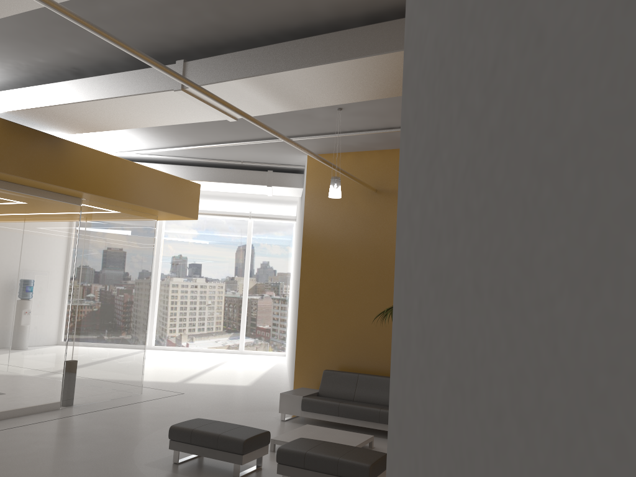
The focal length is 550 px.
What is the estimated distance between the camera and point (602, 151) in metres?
0.65

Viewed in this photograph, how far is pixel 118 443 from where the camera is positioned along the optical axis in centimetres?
681

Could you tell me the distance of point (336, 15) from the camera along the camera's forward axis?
16.6 feet

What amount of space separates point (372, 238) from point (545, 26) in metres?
8.51

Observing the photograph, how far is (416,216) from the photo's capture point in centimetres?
154

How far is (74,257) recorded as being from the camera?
8.69m

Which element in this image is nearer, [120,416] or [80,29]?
[80,29]

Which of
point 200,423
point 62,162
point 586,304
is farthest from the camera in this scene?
point 62,162

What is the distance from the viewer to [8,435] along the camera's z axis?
6865 millimetres

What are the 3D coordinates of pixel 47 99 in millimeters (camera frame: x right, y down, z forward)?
(-3283, -1692, 6685)

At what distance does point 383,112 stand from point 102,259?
17.1 ft

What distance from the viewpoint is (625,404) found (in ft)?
1.90

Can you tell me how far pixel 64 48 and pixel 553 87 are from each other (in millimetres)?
6450

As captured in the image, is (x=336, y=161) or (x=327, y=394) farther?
(x=336, y=161)

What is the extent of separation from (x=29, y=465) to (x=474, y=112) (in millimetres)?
6340

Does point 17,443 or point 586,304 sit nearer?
point 586,304

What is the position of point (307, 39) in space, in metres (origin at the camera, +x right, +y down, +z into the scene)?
(-0.10, -1.86, 5.15)

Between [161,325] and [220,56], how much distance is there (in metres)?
13.3

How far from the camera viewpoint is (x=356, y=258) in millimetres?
9394

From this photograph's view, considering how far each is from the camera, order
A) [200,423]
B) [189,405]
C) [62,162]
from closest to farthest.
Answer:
[200,423] < [62,162] < [189,405]

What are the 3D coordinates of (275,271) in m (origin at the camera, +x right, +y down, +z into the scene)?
(-1.38, 1.06, 17.85)

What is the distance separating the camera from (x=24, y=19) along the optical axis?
17.9 ft

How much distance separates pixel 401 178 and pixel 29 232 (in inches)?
301
